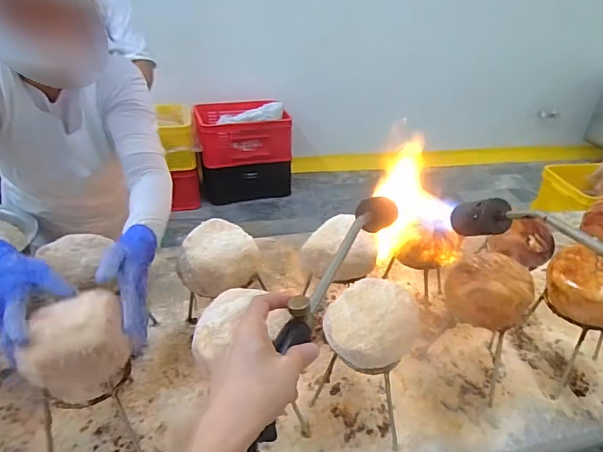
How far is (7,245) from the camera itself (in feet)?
2.143

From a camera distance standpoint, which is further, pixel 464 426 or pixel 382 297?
pixel 464 426

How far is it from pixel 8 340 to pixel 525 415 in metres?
0.752

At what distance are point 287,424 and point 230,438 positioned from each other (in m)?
0.468

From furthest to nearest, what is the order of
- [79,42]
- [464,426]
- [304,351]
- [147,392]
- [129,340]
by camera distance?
[79,42]
[147,392]
[464,426]
[129,340]
[304,351]

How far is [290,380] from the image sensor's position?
31.1 cm

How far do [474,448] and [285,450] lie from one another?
29.5 cm

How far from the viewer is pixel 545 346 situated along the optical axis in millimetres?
834

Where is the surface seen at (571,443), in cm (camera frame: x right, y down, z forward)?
(43.7, 35.3, 65.9)

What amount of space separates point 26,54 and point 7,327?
0.535 m

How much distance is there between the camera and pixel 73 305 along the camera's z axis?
1.916 ft

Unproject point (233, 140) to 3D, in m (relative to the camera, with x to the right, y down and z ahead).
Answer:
(-0.408, -0.523, 2.823)

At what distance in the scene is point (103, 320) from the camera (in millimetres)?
570

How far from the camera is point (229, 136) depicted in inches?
109.97

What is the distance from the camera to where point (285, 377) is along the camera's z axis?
12.17 inches

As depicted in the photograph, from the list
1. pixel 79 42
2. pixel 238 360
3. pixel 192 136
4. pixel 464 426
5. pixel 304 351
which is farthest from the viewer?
pixel 192 136

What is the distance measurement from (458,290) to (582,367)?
1.242 feet

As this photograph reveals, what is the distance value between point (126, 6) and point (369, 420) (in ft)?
4.812

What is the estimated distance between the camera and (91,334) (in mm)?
555

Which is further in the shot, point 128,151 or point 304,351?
point 128,151

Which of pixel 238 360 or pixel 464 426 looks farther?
pixel 464 426

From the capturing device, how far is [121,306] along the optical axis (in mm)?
598

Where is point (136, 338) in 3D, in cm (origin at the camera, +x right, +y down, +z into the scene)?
(-22.1, 15.5, 61.6)
